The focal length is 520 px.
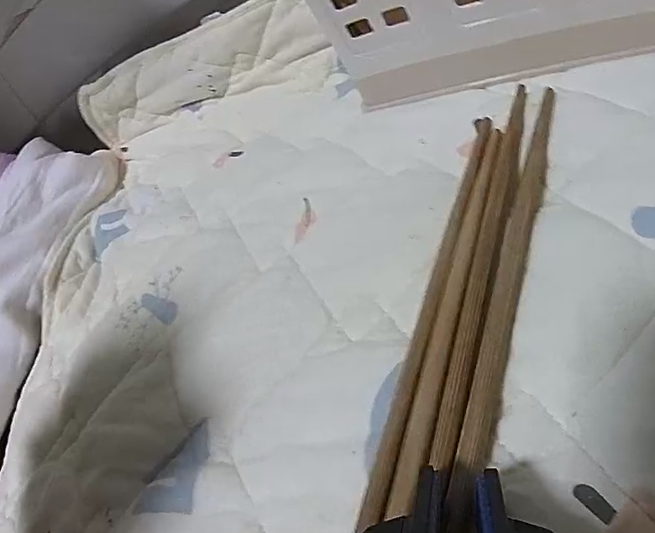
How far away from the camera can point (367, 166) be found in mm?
261

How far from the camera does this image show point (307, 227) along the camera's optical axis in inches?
9.86

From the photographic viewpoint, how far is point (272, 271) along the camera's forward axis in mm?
242

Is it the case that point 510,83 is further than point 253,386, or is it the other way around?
point 510,83

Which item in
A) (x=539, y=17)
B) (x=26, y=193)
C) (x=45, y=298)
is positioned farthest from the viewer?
(x=26, y=193)

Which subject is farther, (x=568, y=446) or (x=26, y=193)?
(x=26, y=193)

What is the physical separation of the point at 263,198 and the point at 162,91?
7.94 inches

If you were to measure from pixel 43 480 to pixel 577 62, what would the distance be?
0.365 metres

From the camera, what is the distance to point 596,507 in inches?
3.96

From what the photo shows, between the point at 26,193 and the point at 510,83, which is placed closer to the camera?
the point at 510,83

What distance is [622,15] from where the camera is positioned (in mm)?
210

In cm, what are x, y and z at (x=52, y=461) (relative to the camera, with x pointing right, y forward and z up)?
(-16.3, 25.1, -9.9)

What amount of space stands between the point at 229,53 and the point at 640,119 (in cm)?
30.8

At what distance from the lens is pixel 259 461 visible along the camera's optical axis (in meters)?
0.170

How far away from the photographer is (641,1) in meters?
0.201

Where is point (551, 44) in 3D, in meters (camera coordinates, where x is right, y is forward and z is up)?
(0.107, 0.233, 0.119)

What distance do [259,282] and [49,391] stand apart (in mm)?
182

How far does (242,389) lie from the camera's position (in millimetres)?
199

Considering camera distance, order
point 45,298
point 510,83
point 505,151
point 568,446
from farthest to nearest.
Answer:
point 45,298 > point 510,83 > point 505,151 > point 568,446

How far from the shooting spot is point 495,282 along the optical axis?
0.161 m

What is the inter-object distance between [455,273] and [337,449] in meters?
0.069

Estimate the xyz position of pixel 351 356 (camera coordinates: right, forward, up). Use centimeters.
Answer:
(0.8, 17.8, -3.1)

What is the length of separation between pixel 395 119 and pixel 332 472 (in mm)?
197
